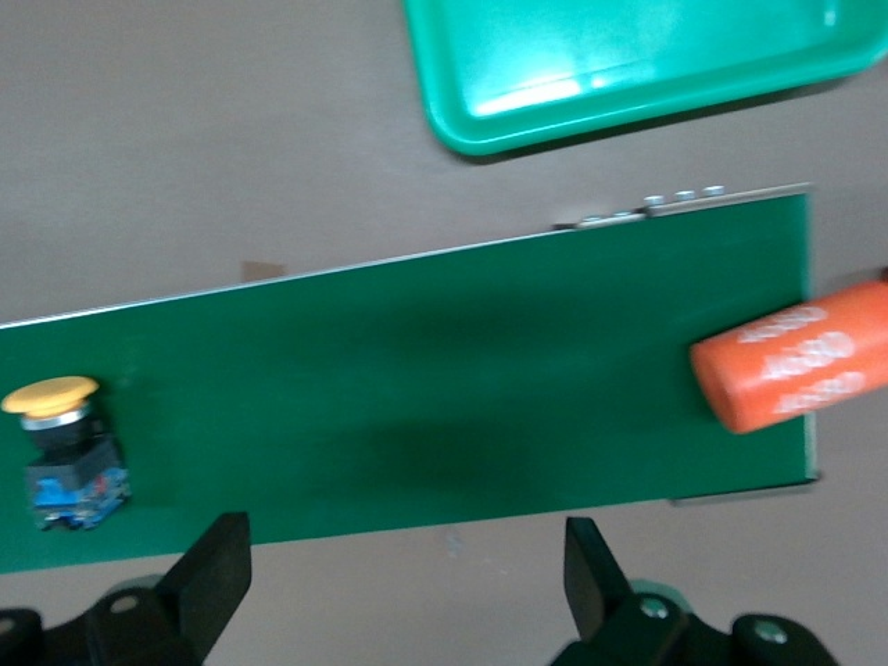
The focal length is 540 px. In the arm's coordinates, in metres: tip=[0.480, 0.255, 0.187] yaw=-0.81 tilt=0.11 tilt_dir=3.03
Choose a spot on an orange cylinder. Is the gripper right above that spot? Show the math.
Orange cylinder: at (798, 354)
Where the gripper would land: (443, 406)
Error right in the image ≈ 0.166 m
Error up in the image ≈ 0.034 m
Image right, in the arm's axes = (cos(yaw), sin(yaw)) = (cos(-0.81), sin(-0.81)) = (0.689, -0.724)
Image up, in the arm's axes = (-sin(yaw), cos(yaw)) = (0.724, 0.689)
Move = error right × image right + error up × image up = 0.166 × (0.689, -0.724) + 0.034 × (0.724, 0.689) = (0.139, -0.097) m
Goal = tip + move = (0.480, 0.255) + (0.139, -0.097) = (0.619, 0.158) m
Distance to move = √(0.139² + (-0.097)²) = 0.169 m
Lined up (within 0.02 m)? 0.169 ≥ 0.02, so no
